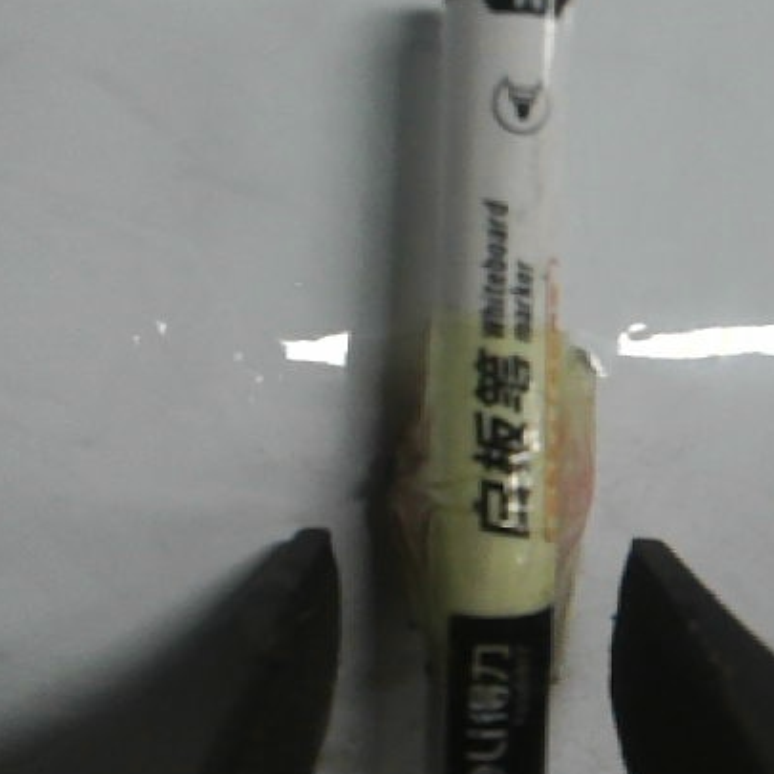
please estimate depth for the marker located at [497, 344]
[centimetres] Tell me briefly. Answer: Maybe 9.9 centimetres.
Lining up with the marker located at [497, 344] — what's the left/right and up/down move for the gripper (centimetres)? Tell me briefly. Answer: Approximately 0.2 centimetres right and 3.6 centimetres up.
